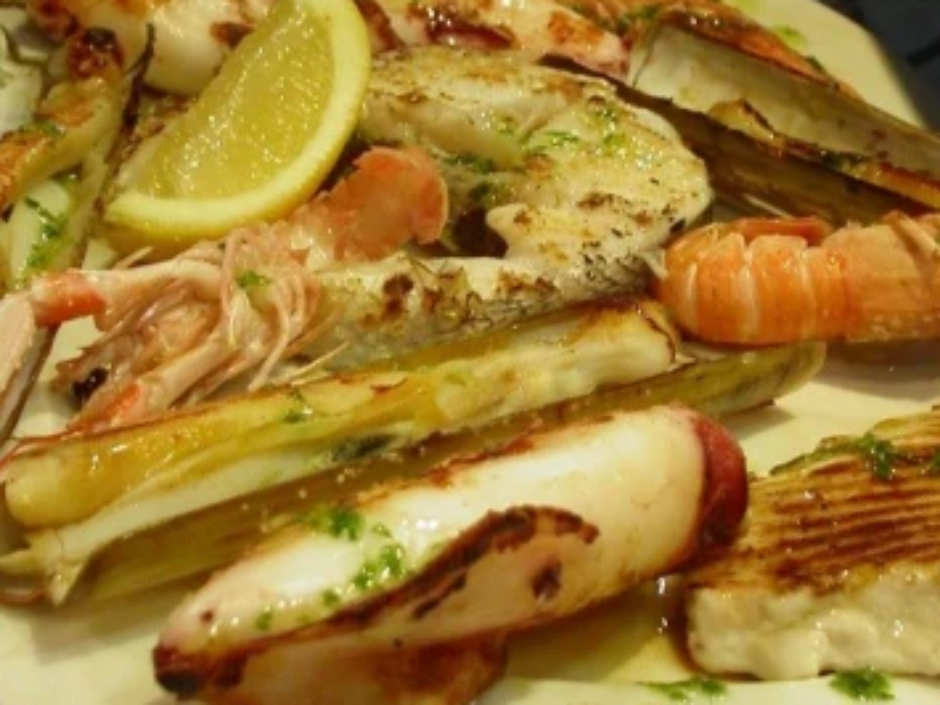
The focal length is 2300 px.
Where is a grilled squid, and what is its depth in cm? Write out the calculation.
Location: (451, 579)
Opposite edges: (176, 695), (737, 451)
Size in pixels = √((737 - 176)² + (695 - 451)²) = 612 px
True size ≈ 10.5 cm
Distance from the camera = focal length · true size / size in pixels = 2300 · 10.5 / 612 = 39.5 cm
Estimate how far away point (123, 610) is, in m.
0.41
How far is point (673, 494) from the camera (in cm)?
41.9
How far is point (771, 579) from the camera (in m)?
0.42
